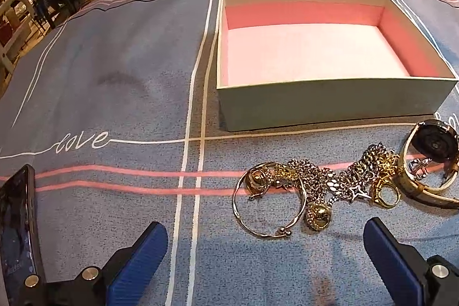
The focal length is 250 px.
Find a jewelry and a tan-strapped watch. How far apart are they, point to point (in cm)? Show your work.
Jewelry: pixel (366, 177), depth ≈ 17.0 cm
Tan-strapped watch: pixel (431, 137), depth ≈ 16.8 cm
Difference in the image plane ≈ 6.9 cm
Depth difference = 17.0 − 16.8 = 0.2 cm
Straight-line distance = √(difference in the image plane² + depth difference²) = √(6.9² + 0.2²) = 6.9 cm
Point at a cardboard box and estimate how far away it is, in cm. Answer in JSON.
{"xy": [300, 56], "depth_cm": 23.4}
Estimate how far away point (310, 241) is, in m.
0.150
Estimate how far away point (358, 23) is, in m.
0.264
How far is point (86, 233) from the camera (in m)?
0.143
